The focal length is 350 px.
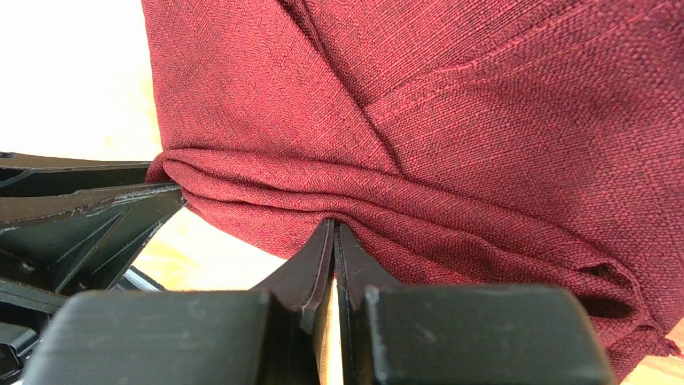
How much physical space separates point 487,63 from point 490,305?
0.091m

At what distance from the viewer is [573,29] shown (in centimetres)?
9.0

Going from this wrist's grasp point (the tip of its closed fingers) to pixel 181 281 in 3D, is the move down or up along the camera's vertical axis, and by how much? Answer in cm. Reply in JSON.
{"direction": "down", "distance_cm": 5.3}

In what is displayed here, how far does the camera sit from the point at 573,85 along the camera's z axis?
0.095 m

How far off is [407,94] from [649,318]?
100mm

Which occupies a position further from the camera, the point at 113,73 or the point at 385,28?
the point at 113,73

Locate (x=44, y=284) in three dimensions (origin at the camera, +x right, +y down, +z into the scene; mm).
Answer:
(-134, 43, 156)

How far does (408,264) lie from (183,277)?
0.661ft

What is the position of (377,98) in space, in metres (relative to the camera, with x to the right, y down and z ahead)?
(0.014, -0.034, 0.127)

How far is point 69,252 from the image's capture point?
0.166m

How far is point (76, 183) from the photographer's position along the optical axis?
17.8 cm

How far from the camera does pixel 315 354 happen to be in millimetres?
64

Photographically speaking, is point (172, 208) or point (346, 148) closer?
point (346, 148)

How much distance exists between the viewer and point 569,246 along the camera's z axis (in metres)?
0.105

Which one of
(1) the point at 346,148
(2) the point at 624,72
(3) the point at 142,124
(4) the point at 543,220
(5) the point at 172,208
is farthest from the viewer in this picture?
(3) the point at 142,124

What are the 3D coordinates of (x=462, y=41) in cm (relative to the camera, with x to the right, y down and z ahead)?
(3.9, -4.7, 10.7)

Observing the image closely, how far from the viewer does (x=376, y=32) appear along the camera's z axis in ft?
0.396

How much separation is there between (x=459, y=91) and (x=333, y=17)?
0.178ft

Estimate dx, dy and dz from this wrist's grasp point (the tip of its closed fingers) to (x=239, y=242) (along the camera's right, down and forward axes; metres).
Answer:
(-0.059, 0.014, 0.058)

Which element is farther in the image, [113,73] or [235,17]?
[113,73]

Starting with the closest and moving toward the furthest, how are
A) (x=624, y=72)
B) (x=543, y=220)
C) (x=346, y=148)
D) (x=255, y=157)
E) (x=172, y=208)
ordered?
(x=624, y=72) < (x=543, y=220) < (x=346, y=148) < (x=255, y=157) < (x=172, y=208)

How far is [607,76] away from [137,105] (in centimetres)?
24.7

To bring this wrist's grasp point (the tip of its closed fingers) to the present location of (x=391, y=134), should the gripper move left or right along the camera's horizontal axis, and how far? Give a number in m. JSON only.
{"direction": "right", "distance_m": 0.020}

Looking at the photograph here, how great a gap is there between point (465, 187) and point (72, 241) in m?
0.180

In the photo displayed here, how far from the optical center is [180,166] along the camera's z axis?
0.611ft

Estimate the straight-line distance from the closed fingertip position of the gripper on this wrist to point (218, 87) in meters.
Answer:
0.090

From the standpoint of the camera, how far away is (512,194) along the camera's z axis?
0.372ft
